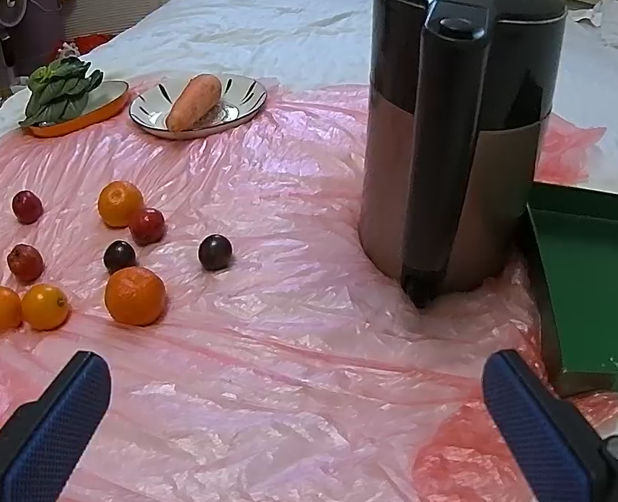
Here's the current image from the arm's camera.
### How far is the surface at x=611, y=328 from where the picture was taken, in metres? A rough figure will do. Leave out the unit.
0.28

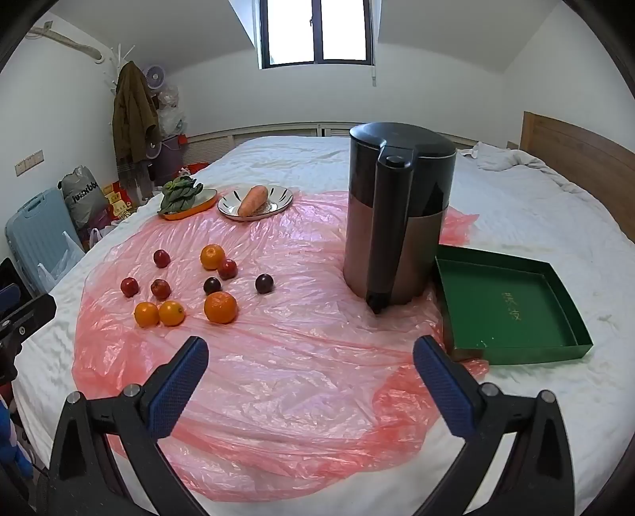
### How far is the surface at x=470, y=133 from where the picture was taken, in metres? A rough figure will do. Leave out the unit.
1.50

